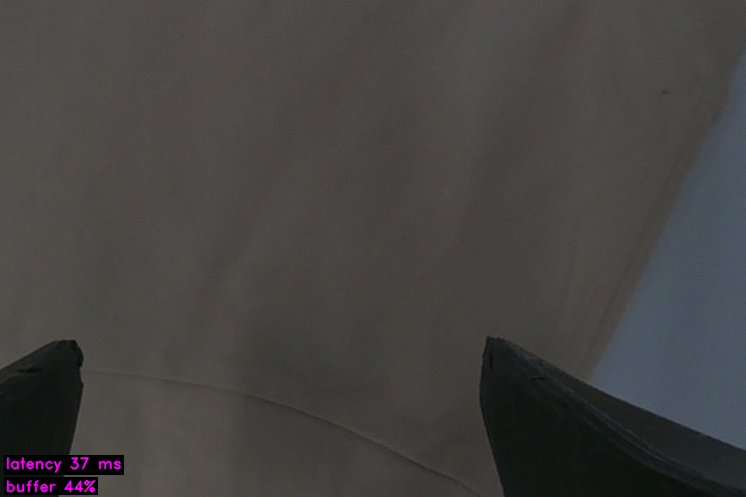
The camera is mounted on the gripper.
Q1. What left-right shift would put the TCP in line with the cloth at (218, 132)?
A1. 2 centimetres left.

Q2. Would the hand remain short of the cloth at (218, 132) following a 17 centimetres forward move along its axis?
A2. No.

